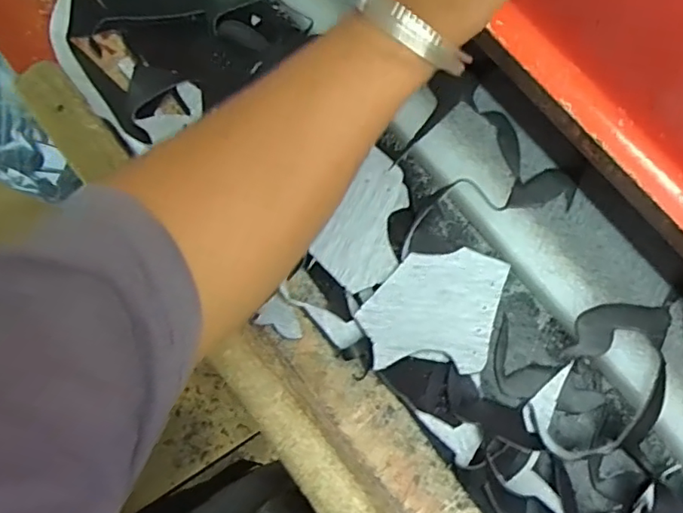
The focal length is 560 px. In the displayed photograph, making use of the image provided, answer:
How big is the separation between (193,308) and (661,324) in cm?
34.5

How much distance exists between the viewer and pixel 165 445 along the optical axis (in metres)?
1.25

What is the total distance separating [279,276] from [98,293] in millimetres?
93

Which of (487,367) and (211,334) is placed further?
(487,367)

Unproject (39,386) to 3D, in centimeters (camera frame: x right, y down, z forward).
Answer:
(-10.0, 4.3, 19.0)

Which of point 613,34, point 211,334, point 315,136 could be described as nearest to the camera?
point 315,136

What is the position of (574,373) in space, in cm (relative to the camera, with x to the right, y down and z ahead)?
(18.6, 9.3, 43.8)

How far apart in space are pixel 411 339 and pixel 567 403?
134 mm

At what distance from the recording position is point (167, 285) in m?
0.24

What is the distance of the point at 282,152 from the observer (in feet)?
0.79

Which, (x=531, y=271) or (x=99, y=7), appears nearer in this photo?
(x=531, y=271)

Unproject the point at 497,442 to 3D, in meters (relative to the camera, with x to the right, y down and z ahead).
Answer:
(0.116, 0.138, 0.411)

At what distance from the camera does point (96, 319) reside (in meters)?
0.21

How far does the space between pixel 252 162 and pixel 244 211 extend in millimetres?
21

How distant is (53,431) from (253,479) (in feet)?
1.46

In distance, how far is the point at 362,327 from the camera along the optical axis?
42.7 centimetres

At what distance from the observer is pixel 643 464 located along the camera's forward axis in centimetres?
40.8

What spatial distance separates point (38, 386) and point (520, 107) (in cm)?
40.7

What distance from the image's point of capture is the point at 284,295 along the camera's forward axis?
0.43 m

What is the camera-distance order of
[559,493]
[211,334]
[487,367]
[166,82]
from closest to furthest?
[211,334] → [559,493] → [487,367] → [166,82]

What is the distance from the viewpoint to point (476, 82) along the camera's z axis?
1.551ft

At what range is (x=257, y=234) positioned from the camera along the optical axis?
0.816 ft
